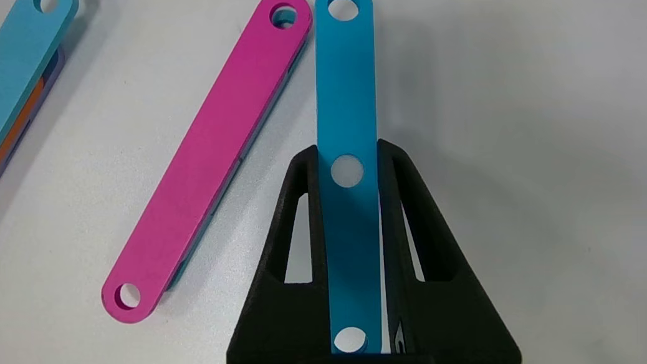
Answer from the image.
the spot at [242, 258] depth estimate: 15.1 cm.
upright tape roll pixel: No upright tape roll in view.
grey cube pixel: Can't see any grey cube.
less depth (the spot at [272, 307] vs the spot at [262, 189]): The spot at [272, 307].
viewer distance to the pink strip at [207, 158]: 14.0 cm.
